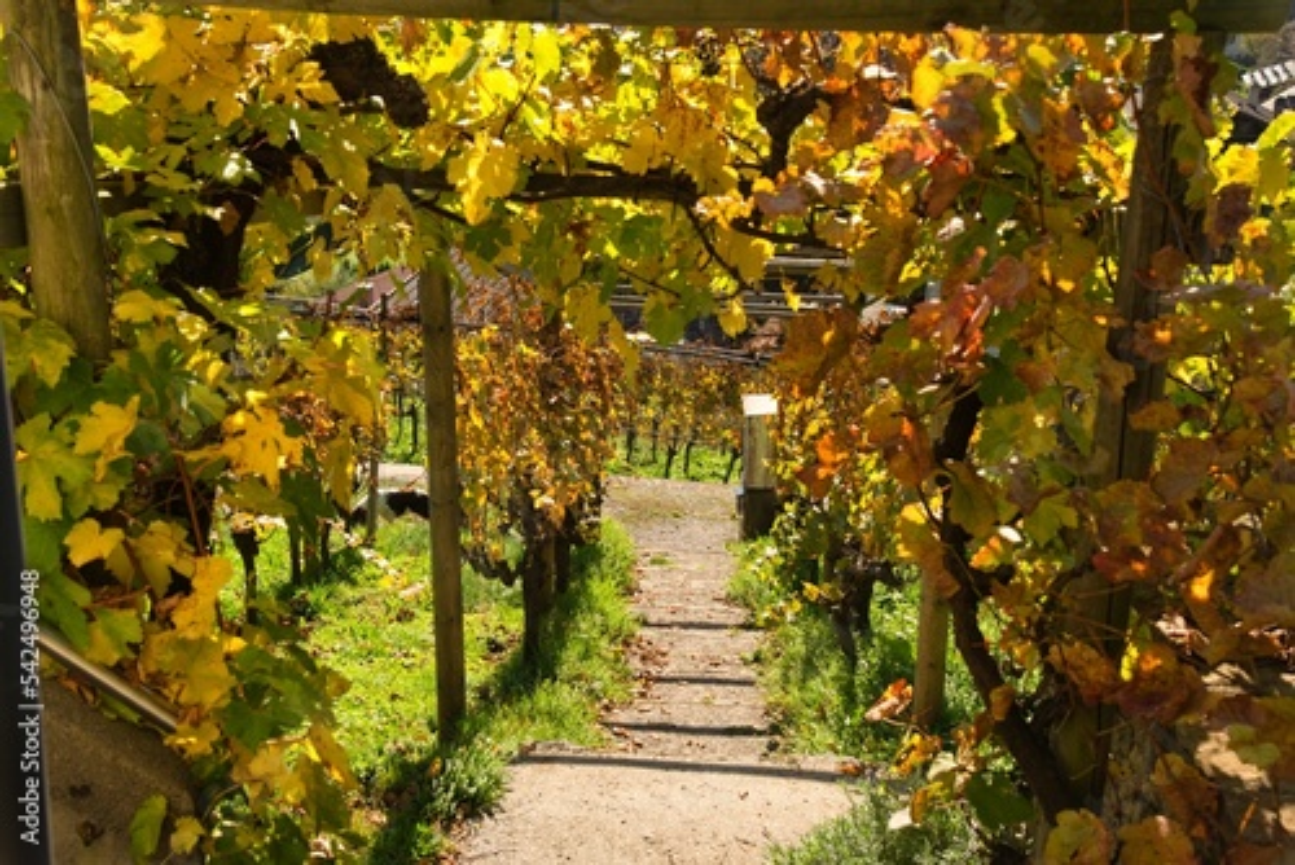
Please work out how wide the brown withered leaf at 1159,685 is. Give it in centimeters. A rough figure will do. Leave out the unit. 15
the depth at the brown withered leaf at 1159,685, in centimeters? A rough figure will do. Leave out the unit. 344
